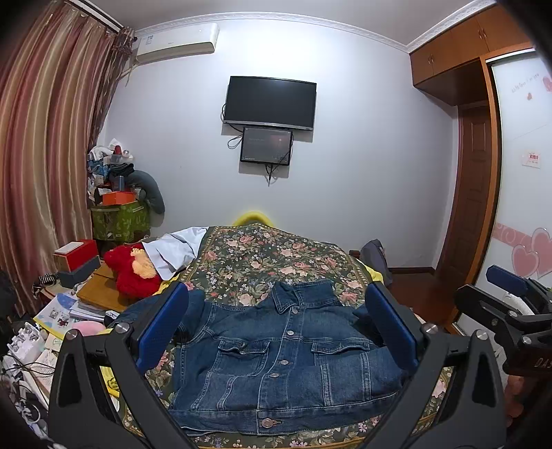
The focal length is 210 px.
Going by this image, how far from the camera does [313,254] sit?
98.9 cm

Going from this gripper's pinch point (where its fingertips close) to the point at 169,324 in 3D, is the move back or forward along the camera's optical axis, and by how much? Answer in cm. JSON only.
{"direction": "back", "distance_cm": 4.5}

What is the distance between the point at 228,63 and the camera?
1.482 meters

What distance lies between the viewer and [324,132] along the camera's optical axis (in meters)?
1.679

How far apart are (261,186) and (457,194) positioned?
2.155 metres

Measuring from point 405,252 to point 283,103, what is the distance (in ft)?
6.345

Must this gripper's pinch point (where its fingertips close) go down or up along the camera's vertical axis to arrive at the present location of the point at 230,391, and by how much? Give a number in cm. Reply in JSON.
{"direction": "down", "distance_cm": 24.4}

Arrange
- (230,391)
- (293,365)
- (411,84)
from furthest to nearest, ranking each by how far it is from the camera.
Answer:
(411,84) > (293,365) > (230,391)

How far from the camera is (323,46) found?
1456 mm

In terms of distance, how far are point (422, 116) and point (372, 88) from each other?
0.652 metres

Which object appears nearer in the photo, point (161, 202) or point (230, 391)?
point (230, 391)

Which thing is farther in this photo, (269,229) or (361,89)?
(361,89)

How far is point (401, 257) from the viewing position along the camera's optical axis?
200.8cm

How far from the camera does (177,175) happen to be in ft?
5.654

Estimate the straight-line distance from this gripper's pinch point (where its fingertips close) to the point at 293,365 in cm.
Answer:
34.8

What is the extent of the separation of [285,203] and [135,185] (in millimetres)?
1312

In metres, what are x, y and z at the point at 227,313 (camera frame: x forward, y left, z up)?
(0.572, 0.144, -0.267)

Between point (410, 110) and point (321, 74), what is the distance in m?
0.984

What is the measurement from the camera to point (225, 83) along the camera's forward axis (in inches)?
60.42

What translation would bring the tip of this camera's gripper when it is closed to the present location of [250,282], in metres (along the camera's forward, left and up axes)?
(0.561, 0.087, -0.167)

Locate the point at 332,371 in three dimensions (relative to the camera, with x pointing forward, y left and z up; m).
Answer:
(0.258, -0.086, -0.228)

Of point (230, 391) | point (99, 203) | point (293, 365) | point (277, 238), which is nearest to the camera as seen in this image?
point (230, 391)

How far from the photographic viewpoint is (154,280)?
0.661 metres

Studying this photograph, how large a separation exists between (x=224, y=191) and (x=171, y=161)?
0.571 meters

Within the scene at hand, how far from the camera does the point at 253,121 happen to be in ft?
5.179

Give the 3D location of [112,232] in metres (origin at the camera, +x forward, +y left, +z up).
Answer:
(1.348, 1.338, -0.081)

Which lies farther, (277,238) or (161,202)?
(161,202)
